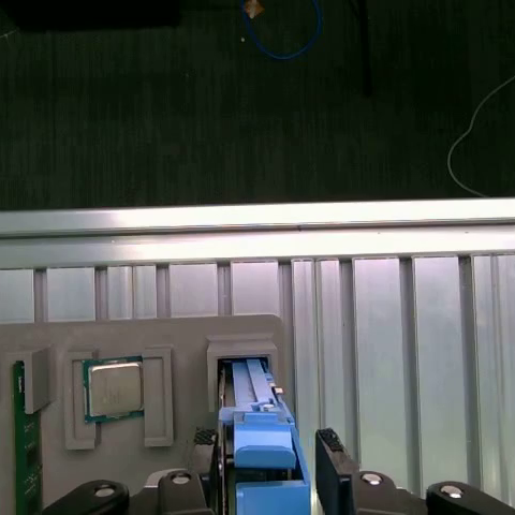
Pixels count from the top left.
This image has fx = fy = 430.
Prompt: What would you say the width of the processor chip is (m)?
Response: 0.033 m.

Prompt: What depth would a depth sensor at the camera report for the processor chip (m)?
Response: 0.253 m.

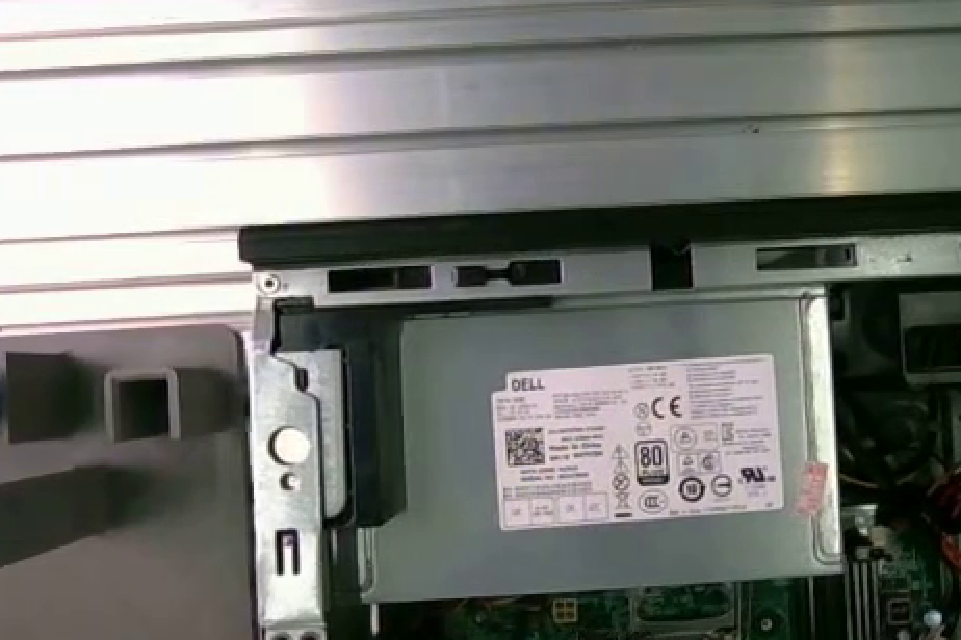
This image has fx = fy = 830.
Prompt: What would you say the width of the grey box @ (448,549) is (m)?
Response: 0.075 m.

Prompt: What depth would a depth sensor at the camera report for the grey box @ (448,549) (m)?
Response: 0.220 m.

